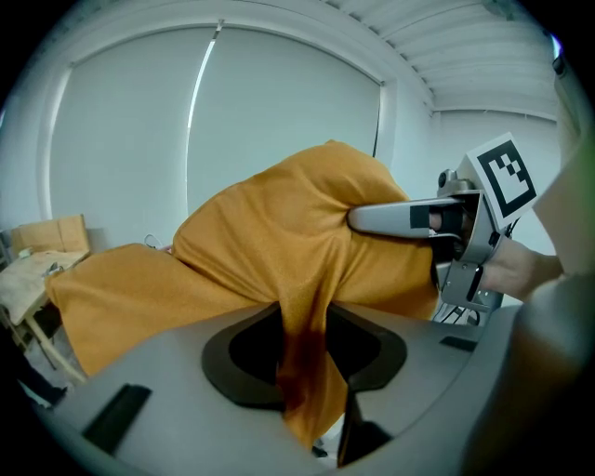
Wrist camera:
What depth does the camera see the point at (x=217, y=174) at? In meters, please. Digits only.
0.852
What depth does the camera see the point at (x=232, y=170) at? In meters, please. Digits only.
0.887
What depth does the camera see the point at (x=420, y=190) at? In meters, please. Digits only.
1.463
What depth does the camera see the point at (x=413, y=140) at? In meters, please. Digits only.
1.159
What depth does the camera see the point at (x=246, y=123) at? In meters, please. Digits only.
0.793
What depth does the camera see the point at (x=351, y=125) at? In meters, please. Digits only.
1.072
